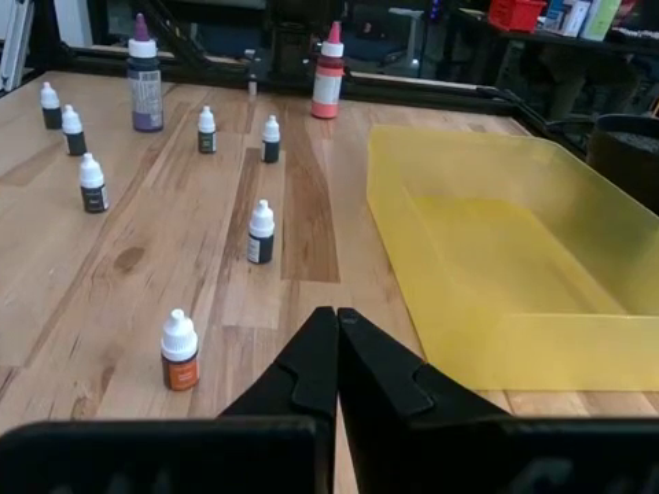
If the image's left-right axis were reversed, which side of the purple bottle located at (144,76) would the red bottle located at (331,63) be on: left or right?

left

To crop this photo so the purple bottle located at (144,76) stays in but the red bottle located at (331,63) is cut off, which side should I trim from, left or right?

right

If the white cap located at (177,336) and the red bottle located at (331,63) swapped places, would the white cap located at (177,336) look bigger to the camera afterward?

no

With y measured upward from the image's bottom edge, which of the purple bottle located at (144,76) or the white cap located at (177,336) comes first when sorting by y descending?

the purple bottle

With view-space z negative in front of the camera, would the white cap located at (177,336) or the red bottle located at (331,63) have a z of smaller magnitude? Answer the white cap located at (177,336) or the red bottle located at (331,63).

the white cap

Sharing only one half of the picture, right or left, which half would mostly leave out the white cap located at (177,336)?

right

